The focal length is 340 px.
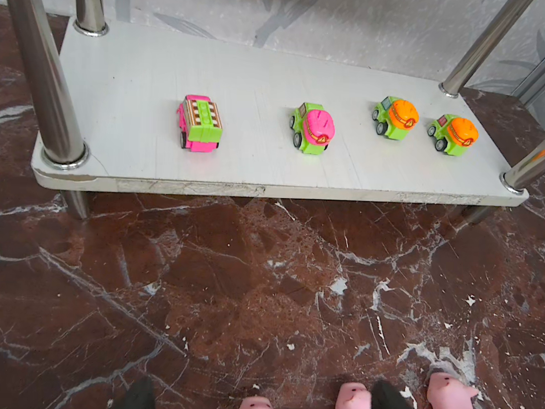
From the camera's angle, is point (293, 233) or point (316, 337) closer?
point (316, 337)

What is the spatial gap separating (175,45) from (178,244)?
19.9 cm

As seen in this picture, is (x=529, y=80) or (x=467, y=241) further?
(x=529, y=80)

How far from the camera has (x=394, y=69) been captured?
656 mm

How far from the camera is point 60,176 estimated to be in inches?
9.32

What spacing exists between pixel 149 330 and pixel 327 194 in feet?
0.605

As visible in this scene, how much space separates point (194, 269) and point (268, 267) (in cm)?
6.8

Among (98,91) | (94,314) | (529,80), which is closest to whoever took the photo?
(94,314)

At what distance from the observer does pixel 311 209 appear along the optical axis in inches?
14.84

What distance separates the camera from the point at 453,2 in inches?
22.80

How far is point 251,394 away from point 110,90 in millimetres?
262

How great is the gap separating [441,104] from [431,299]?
25.2 centimetres

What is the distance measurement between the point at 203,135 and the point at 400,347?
0.817 feet

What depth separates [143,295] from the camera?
270 millimetres

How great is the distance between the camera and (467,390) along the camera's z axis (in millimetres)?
279

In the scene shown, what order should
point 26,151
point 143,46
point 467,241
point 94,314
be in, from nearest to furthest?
point 94,314 → point 26,151 → point 143,46 → point 467,241

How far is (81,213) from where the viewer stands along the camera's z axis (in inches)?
11.24

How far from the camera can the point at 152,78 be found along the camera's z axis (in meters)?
0.318

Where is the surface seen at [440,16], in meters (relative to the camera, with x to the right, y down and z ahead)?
(0.289, -0.302, 0.593)

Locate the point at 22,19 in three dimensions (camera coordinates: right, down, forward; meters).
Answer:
(-0.121, -0.083, 0.163)

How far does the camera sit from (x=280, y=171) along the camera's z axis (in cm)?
30.0

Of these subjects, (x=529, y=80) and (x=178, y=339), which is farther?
(x=529, y=80)

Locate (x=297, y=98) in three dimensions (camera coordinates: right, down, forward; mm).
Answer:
(28, -108, 373)
